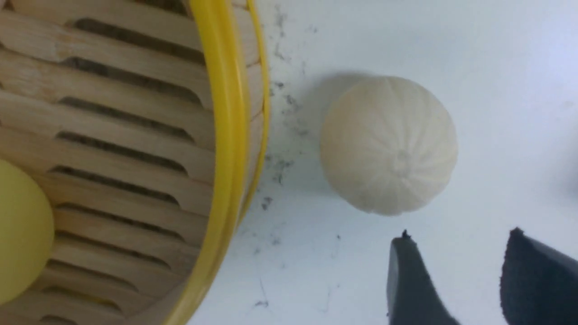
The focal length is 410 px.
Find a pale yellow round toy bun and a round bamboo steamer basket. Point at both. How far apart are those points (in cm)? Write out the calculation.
Pale yellow round toy bun: pixel (388, 132), depth: about 14.1 cm
Round bamboo steamer basket: pixel (135, 79), depth: about 15.4 cm
Gap across the image: about 9.4 cm
Depth gap = 15.4 - 14.1 = 1.3 cm
Straight-line distance = sqrt(gap across the image^2 + depth gap^2) = sqrt(9.4^2 + 1.3^2) = 9.5 cm
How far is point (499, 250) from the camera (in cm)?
18.4
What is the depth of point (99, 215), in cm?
17.2
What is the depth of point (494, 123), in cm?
17.0
